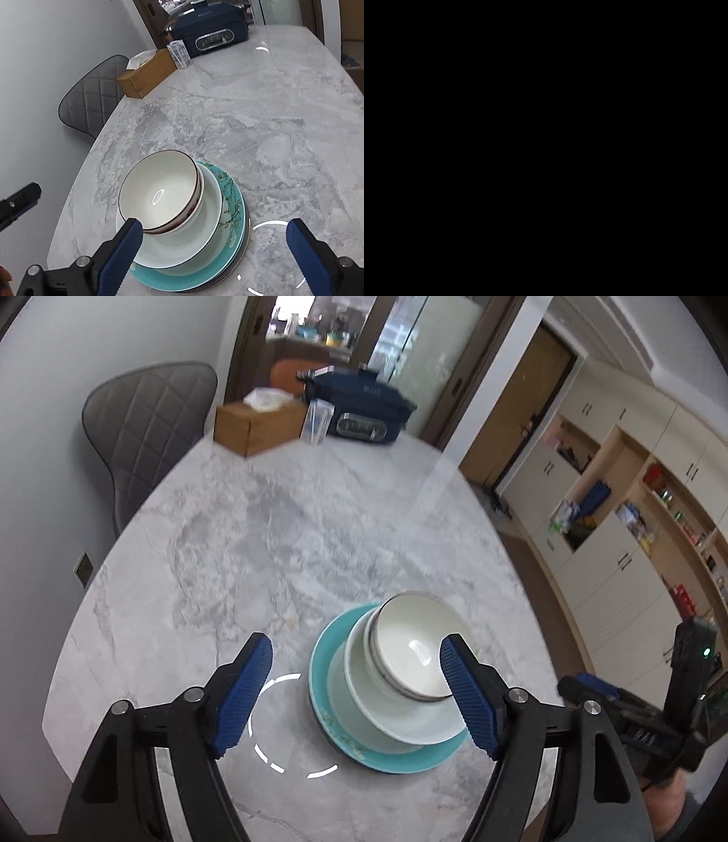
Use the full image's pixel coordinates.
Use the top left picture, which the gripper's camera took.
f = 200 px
Query: Where along the depth axis is the wooden tissue box at (148,74), counting from the camera? A rough figure will do.
Result: 71 centimetres
Query: Where along the depth axis is the marble desk at (278,142), counting from the camera? A rough figure will do.
Result: 35 centimetres
Query: Where along the depth axis is the teal plate at (233,211), counting from the camera? A rough figure will do.
Result: 26 centimetres
Query: Where along the depth axis is the pale shallow bowl at (210,227), counting from the camera? A rough figure will do.
Result: 22 centimetres
Query: Where along the depth axis is the dark plate at (243,250), counting from the camera? A rough figure will do.
Result: 23 centimetres
Query: Where along the depth axis is the dark blue cooker at (210,28), counting from the camera? A rough figure will do.
Result: 69 centimetres
Query: distance from camera to the white bowl at (161,194)? A rough figure will do.
Result: 25 centimetres
